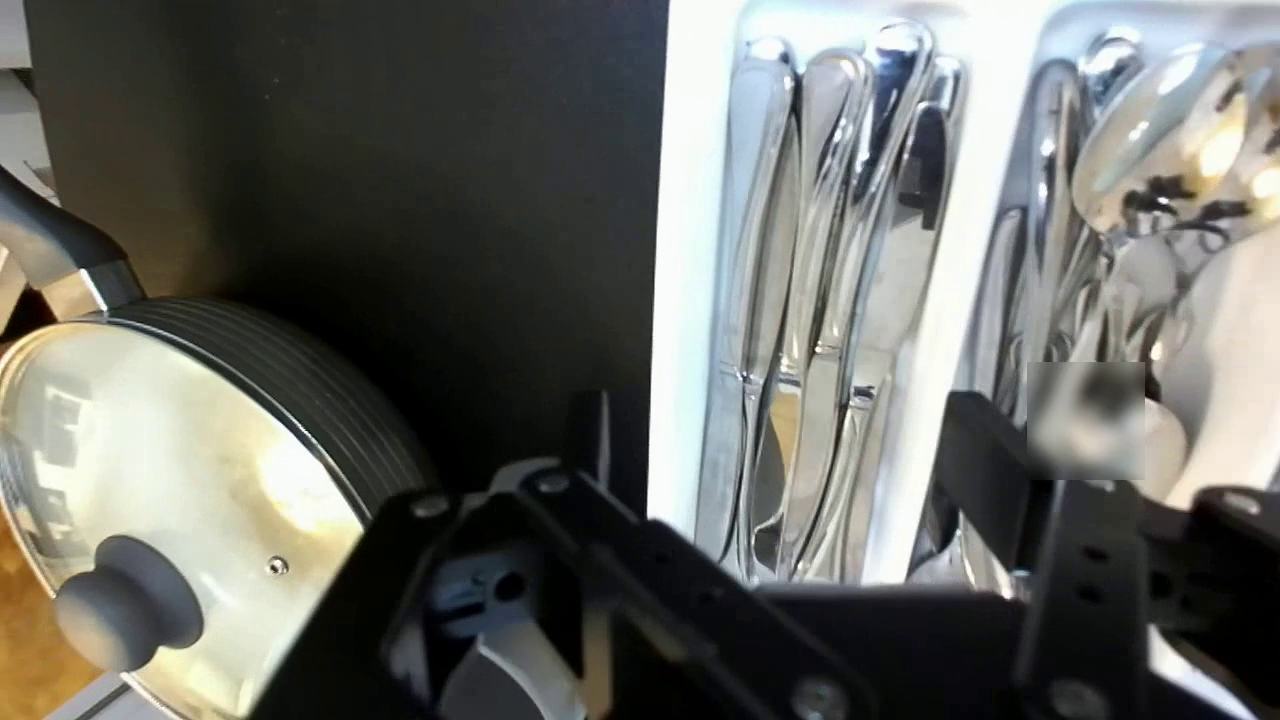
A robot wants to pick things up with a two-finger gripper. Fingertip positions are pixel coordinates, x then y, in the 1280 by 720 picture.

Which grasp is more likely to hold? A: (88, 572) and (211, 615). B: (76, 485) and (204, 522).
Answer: A

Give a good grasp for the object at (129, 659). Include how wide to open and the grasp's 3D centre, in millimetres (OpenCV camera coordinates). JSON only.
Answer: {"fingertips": [[87, 565], [211, 610]], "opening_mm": 75, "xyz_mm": [-238, 108, 352]}

